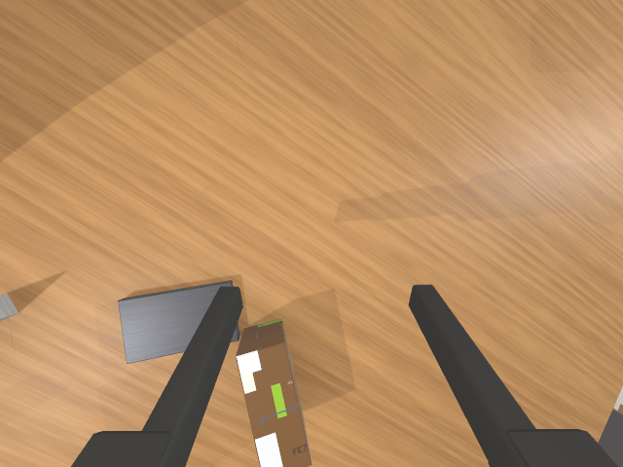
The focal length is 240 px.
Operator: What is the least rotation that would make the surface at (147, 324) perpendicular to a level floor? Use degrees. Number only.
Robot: 90
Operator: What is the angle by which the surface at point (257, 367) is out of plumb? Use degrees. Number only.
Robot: 90
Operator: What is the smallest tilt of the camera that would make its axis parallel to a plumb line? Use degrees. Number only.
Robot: 10
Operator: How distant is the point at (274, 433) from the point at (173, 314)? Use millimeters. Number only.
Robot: 116
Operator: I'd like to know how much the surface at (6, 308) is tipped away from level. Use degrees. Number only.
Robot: 90
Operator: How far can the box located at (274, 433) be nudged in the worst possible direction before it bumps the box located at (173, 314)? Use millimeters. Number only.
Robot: 4
